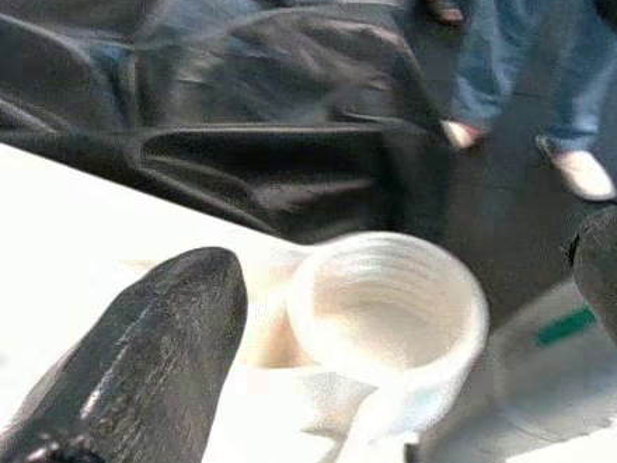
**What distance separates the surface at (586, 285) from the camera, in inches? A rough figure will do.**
4

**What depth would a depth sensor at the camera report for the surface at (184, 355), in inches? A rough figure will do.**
3

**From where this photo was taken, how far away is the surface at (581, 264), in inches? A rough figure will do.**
4

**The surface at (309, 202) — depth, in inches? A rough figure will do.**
9

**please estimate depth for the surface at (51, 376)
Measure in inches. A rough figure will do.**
3

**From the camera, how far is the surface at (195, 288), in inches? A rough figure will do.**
3

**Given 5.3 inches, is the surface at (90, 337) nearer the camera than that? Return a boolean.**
True

